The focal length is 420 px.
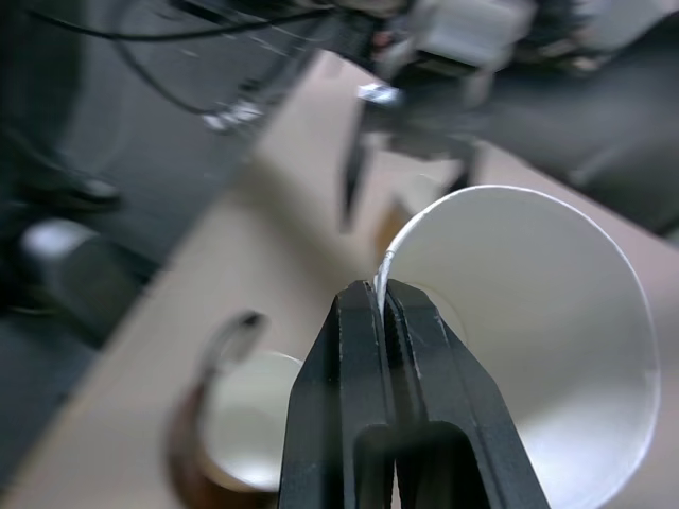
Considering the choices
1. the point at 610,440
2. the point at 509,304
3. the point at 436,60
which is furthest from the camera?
the point at 436,60

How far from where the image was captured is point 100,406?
277 millimetres

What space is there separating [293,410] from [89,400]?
27.7 cm

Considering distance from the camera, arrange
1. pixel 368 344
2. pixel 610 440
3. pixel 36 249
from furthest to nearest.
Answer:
pixel 36 249
pixel 610 440
pixel 368 344

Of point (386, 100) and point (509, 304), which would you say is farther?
point (386, 100)

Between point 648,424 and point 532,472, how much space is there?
6.0 centimetres

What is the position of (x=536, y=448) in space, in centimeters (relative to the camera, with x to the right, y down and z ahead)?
(5.4, 5.2, 11.0)

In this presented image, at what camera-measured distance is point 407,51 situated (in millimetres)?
216

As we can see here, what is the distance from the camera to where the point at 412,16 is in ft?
0.649

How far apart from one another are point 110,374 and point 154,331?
0.137 feet

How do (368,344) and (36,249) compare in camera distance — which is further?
(36,249)

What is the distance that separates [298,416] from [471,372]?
27 millimetres

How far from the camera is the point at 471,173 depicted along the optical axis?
0.253 m

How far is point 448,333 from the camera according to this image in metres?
0.070

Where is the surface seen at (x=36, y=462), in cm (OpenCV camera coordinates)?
(-18.0, 12.7, 25.1)

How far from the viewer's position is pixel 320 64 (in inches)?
24.92

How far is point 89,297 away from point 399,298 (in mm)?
441

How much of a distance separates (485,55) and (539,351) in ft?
0.456

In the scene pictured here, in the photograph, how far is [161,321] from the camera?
12.70 inches

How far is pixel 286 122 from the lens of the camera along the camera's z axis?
0.519 metres

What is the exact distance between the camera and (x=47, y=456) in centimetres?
25.4

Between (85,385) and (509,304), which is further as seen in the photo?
(85,385)

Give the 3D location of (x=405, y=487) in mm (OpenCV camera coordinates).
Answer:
(12, 38, 68)
